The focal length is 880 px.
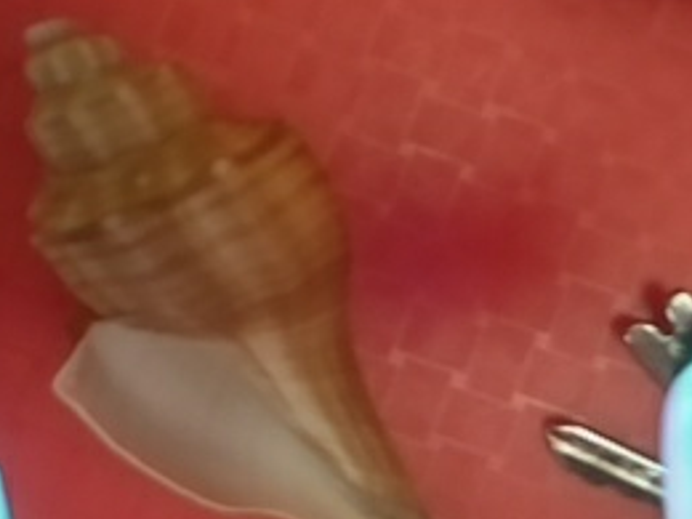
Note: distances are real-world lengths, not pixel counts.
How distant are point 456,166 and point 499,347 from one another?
0.93 inches

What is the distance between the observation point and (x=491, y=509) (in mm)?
117

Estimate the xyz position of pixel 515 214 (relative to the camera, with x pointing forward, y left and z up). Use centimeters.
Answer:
(11.3, -2.2, 0.6)

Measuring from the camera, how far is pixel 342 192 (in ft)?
0.361

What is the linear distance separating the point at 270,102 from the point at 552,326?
0.046 metres

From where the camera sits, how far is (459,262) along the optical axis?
0.370ft

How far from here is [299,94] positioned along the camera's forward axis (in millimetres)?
108

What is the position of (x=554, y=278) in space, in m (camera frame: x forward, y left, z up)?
(0.114, -0.027, -0.003)

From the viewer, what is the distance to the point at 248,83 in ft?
0.353

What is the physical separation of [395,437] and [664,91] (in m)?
0.056

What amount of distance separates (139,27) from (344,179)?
32 mm

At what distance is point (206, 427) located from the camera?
99 millimetres

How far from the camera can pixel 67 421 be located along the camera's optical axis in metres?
0.110

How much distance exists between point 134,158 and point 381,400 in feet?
0.155

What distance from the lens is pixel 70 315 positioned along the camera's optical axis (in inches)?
4.29

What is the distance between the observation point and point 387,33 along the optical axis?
10.9 cm

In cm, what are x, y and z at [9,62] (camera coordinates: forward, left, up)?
(10.5, 4.1, 2.4)
